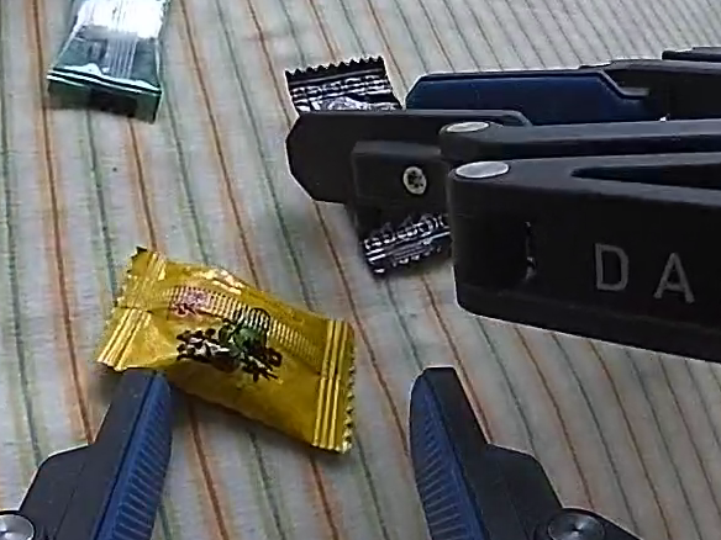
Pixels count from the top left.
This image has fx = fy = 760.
(1) Moving the yellow candy packet at [274, 361] toward the green packet at [109, 61]: is that a move to the left or to the right in this view?
Solution: left
(2) Taking the yellow candy packet at [274, 361] as the starting point, is the green packet at [109, 61] up or down in the frame?
Solution: up
